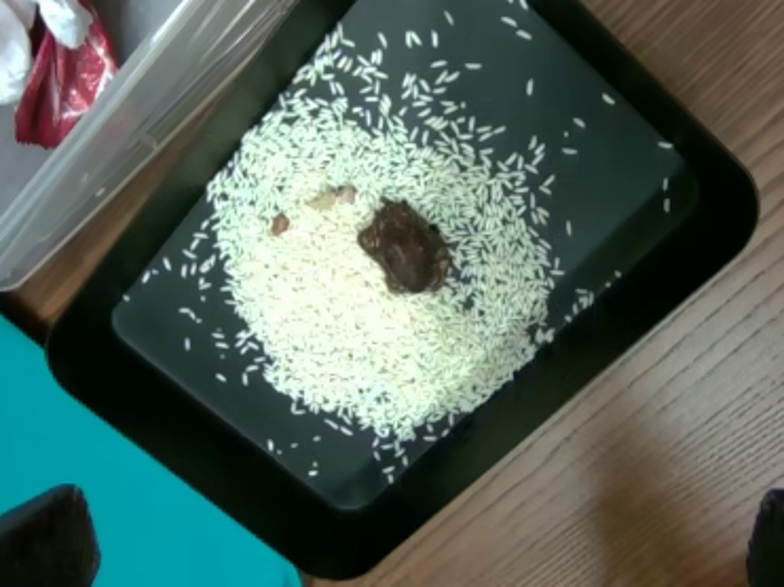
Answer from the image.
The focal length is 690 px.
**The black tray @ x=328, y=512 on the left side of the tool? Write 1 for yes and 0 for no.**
1

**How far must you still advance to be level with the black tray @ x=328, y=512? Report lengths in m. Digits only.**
0.209

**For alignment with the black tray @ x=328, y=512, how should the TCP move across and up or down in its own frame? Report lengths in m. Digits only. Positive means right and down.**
(-0.050, 0.197)

